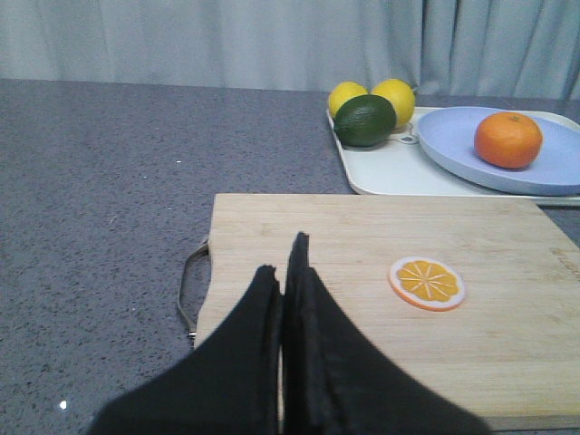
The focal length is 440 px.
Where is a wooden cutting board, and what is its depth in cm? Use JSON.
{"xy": [500, 353], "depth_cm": 29.6}
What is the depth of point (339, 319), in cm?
9.2
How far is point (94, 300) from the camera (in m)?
0.334
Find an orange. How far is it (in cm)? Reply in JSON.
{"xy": [508, 140], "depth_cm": 51.7}
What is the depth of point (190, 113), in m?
0.659
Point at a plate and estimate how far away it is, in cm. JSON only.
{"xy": [446, 130], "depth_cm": 64.0}
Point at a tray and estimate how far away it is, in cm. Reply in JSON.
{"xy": [393, 168], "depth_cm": 54.4}
